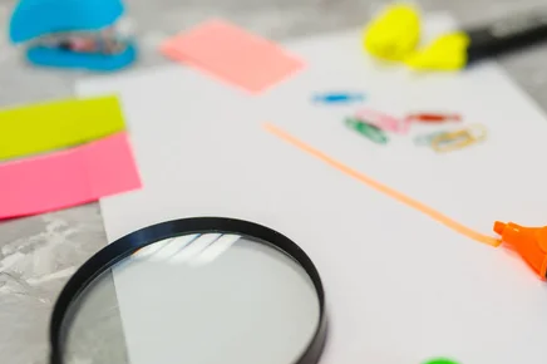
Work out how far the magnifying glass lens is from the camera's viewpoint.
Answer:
41.4 cm
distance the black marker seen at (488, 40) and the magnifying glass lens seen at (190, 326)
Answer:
22.4 cm
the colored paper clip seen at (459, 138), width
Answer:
0.8 cm
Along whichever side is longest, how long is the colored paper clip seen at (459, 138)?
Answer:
2.5 cm
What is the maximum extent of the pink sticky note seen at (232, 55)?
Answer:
6.7 cm
